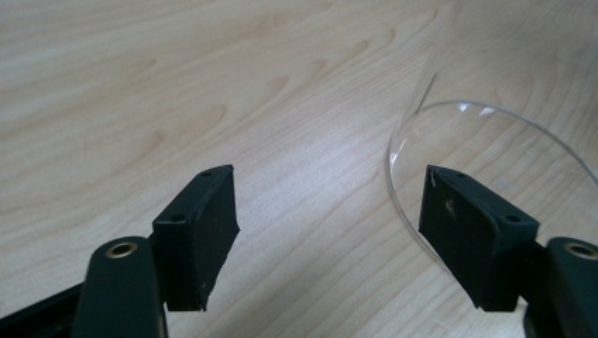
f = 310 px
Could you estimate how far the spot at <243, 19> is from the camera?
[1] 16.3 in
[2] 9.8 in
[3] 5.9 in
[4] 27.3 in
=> 2
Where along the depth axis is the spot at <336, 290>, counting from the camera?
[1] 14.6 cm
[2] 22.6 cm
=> 1
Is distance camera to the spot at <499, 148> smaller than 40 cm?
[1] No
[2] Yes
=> 2
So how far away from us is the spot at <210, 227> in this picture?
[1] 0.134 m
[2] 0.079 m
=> 2
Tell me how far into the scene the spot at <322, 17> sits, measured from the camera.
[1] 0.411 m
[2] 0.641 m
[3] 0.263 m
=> 3
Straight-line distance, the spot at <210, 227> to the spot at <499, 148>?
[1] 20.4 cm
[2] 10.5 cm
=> 1
